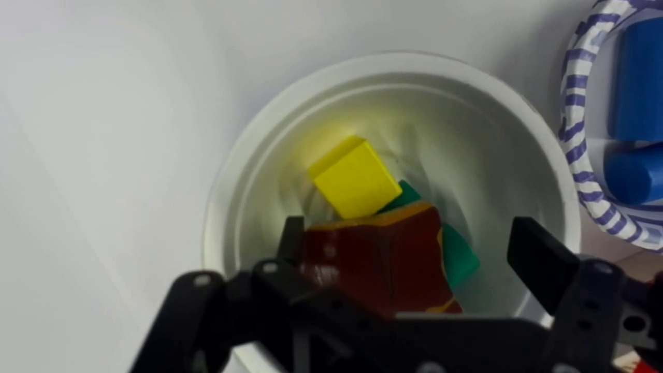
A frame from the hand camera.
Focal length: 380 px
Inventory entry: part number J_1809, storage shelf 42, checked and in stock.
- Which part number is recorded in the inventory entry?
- J_1809
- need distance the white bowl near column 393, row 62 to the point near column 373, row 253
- 2.9 inches
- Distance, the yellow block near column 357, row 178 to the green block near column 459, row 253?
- 2.5 inches
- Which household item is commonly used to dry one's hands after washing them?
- A towel
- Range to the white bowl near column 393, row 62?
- 5.4 inches
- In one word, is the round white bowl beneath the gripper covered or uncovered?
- Uncovered
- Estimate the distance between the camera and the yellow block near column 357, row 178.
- 7.0 inches
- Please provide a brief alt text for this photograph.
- Robot gripper above a bowl of colourful objects
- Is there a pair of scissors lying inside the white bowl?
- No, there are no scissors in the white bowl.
